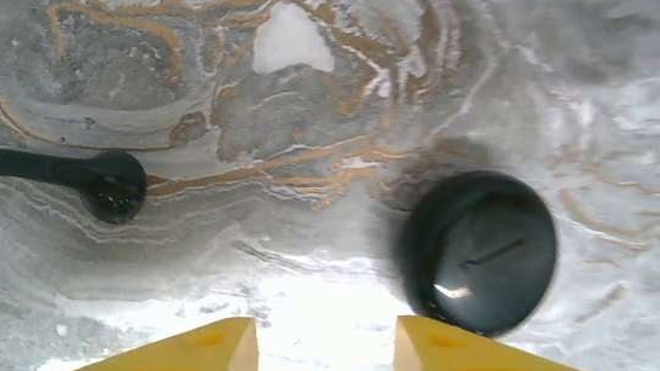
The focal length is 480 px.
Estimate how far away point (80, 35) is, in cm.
10.7
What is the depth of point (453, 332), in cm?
8.0
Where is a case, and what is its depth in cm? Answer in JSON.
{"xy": [479, 253], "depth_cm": 12.7}
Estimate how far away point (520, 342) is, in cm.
16.2
